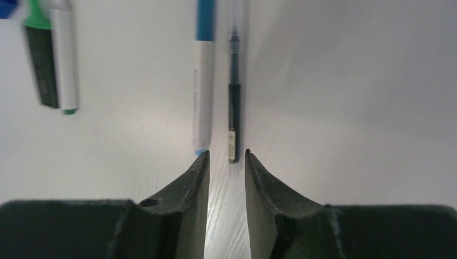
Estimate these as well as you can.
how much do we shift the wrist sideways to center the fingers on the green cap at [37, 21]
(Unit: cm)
left 15.7
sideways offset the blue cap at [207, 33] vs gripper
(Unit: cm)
left 1.4
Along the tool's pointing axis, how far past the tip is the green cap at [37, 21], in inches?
4.2
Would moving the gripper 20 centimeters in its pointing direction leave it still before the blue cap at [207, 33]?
No
